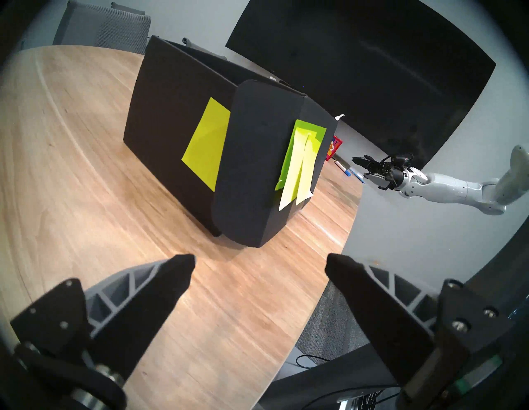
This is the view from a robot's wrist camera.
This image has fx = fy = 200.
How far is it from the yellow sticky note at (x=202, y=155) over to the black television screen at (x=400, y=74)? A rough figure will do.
55 inches
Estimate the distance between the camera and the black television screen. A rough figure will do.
40 inches
